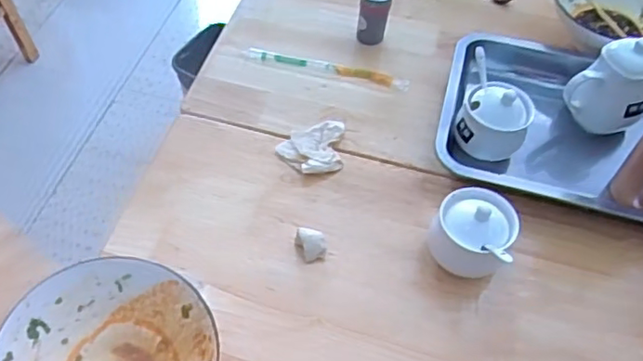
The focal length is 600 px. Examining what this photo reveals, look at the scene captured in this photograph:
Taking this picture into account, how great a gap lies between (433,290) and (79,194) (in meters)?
1.25

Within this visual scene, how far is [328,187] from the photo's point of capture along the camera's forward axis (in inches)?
29.89

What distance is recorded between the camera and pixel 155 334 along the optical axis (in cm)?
59.1

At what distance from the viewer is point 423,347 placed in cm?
63.1

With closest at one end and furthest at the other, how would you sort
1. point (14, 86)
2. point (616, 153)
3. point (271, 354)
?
1. point (271, 354)
2. point (616, 153)
3. point (14, 86)

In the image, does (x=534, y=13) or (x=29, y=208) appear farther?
(x=29, y=208)

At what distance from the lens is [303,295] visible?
663mm

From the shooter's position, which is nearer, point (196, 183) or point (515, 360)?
point (515, 360)

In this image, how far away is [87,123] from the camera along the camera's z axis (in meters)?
1.81

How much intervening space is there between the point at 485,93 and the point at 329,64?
24.0cm

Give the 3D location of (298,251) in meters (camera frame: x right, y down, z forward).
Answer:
(-0.026, 0.081, 0.688)

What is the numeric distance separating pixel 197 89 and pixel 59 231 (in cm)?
95.0

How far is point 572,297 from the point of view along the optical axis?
0.69m

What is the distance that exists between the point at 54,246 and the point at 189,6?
3.582 ft

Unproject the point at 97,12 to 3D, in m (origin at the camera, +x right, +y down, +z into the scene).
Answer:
(-1.007, -0.754, 2.665)

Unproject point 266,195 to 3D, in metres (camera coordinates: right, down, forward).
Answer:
(-0.069, 0.019, 0.742)

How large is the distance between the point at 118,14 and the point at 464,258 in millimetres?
2467

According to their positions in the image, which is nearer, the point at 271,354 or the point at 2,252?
the point at 271,354

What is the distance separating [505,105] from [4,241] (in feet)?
2.78

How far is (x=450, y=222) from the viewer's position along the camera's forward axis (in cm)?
66.4

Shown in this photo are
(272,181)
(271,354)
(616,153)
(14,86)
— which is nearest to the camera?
(271,354)

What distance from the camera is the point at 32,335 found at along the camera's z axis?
549mm

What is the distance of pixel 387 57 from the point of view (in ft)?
3.06
